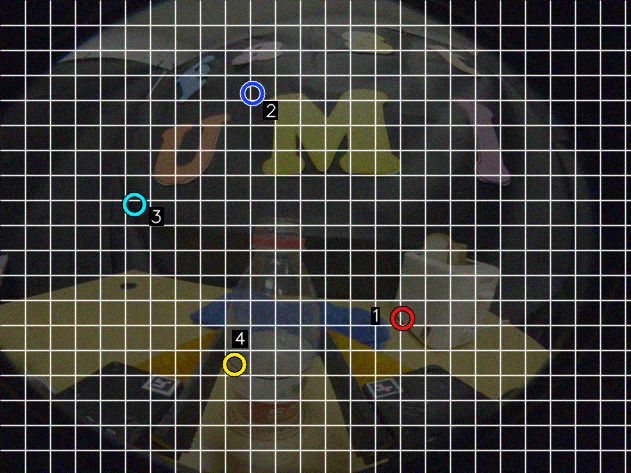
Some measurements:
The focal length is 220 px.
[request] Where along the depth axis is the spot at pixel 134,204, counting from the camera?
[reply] 64.1 centimeters
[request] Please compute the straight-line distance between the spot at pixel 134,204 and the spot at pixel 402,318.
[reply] 105.2 centimeters
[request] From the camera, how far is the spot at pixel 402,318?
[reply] 40.4 centimeters
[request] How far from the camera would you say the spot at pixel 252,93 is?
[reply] 56.0 centimeters
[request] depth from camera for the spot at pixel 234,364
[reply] 10.4 centimeters
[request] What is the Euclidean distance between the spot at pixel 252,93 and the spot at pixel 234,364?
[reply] 82.8 centimeters
